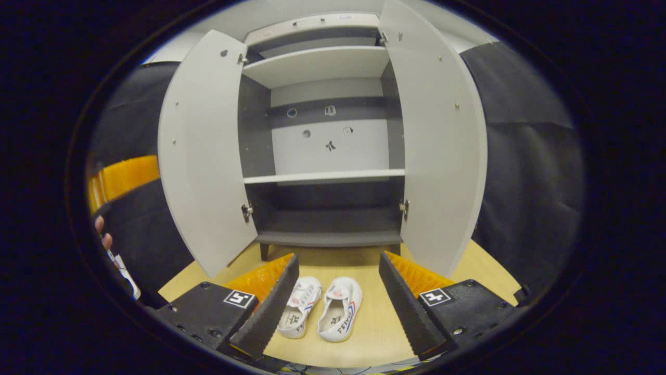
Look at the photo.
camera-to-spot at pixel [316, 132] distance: 650 mm.
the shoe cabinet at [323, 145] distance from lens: 664 mm.
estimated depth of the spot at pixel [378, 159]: 658 mm.
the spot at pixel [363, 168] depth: 675 mm.
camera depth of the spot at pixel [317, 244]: 448 mm.
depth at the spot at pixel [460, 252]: 164 mm.
